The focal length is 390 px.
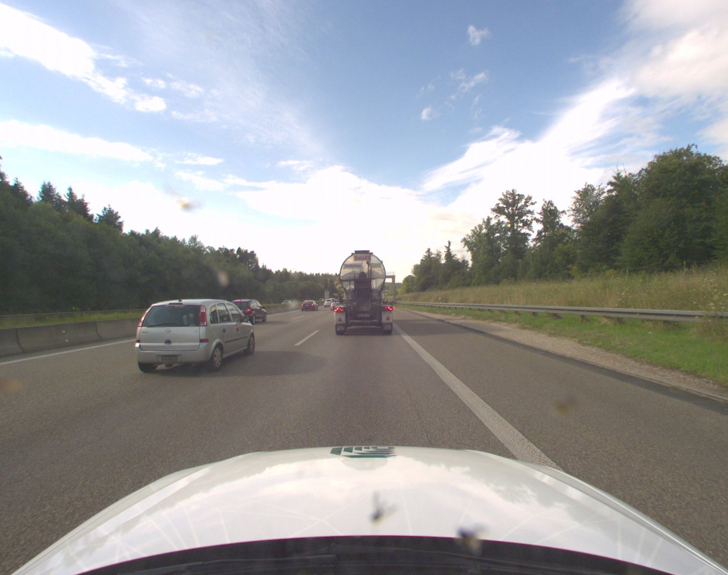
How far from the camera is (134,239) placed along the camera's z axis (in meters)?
57.1

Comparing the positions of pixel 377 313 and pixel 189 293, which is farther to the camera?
pixel 189 293

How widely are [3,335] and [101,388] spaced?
24.6ft

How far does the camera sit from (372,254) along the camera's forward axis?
1854cm

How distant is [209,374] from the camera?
8.02 m

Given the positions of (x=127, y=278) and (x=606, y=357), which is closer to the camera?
(x=606, y=357)

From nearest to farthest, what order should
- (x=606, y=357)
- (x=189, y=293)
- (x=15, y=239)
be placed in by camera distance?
(x=606, y=357) → (x=15, y=239) → (x=189, y=293)

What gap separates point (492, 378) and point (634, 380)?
2.48 meters

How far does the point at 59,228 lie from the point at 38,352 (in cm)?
4048

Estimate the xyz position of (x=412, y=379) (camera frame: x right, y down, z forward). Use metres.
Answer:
(0.89, 1.68, 7.18)

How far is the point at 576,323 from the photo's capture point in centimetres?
1463

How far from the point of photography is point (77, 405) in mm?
5975

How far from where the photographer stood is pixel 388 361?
9.35 metres

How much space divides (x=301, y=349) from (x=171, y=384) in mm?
5047

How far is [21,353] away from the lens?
1185 centimetres

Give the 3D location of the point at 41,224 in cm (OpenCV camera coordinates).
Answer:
(-3224, -622, 3872)

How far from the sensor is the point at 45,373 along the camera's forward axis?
27.7 feet

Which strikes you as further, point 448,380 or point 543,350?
point 543,350

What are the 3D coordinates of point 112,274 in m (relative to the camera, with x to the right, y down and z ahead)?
(-31.89, -1.50, 49.17)

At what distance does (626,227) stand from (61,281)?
69798 mm

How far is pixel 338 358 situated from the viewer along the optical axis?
9.87 m

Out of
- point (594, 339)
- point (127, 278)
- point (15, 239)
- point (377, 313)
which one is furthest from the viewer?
point (127, 278)

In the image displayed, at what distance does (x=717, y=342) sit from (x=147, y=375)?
11.7 meters
